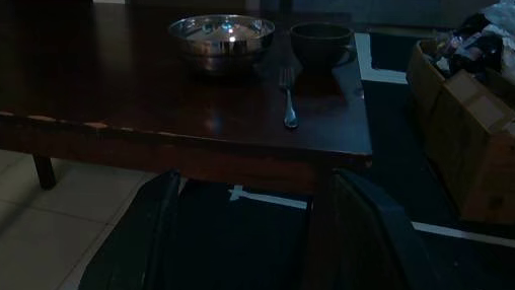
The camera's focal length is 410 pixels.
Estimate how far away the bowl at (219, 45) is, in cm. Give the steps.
True size ≈ 13.1 cm
Opposite edges: (178, 45), (270, 45)
Size in the image = 270 - 178 = 92 px
Depth = focal length × true size / size in the image = 410 × 13.1 / 92 = 58.4 cm
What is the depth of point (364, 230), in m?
0.088
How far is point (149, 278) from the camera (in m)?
0.071
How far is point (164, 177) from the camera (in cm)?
9.8
